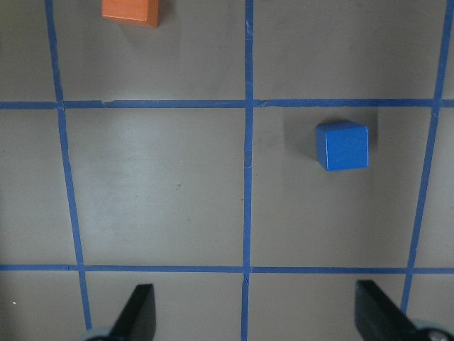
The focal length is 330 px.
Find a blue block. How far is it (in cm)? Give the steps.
Pixel: (342, 141)
Edges: (317, 147), (367, 144)
Size in the image = sqrt((367 - 317)^2 + (147 - 144)^2) = 50 px
Actual size: about 5.9 cm
Distance from the camera = focal length * actual size / size in the image = 330 * 5.9 / 50 = 38.9 cm
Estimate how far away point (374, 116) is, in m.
0.423
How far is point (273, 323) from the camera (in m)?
0.513
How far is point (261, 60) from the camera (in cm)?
40.7
